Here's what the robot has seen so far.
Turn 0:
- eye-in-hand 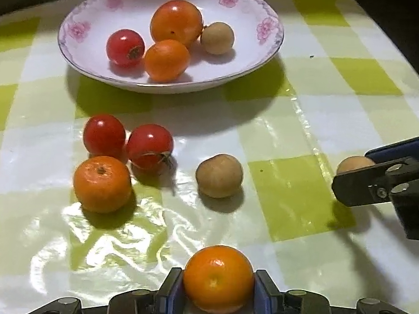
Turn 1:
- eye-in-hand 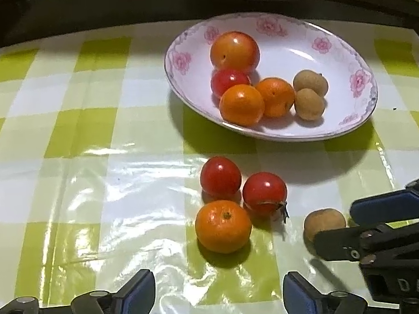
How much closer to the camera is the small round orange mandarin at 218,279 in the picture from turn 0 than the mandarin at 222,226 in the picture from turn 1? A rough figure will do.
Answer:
6 centimeters
